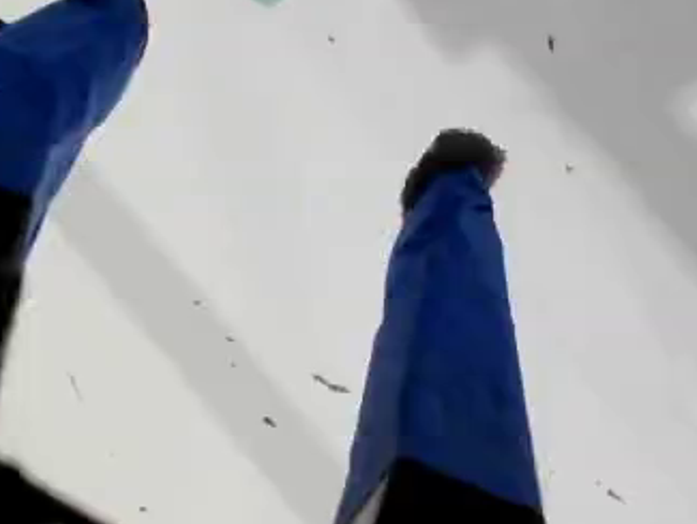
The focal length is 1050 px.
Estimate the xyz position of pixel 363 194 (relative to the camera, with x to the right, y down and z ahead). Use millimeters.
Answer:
(4, -16, 249)

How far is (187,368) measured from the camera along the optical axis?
0.325 meters

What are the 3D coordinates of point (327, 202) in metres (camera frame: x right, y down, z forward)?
(-0.005, -0.014, 0.257)

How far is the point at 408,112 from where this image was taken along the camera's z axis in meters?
0.230

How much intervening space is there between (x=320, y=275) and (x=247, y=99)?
0.049 meters

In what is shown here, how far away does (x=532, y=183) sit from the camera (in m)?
0.219

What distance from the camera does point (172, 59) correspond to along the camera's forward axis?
0.262m

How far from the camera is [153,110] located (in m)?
0.275

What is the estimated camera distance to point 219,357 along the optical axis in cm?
31.3

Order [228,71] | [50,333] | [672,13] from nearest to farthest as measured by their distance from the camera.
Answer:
[672,13]
[228,71]
[50,333]

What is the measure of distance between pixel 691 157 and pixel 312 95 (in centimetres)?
8.9

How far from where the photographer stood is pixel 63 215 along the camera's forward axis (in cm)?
31.9

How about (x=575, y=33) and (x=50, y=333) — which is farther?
(x=50, y=333)

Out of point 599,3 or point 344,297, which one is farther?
point 344,297

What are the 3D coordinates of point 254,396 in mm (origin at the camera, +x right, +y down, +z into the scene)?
(-28, 39, 313)

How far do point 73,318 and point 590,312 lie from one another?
7.22 inches

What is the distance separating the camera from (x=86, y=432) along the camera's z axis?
0.378 m

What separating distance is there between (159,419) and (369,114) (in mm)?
155

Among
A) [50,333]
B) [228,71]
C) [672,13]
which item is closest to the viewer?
[672,13]

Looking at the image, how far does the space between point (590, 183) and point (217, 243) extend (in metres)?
0.114

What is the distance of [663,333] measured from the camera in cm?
22.1

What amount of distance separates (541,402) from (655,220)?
6.2 cm
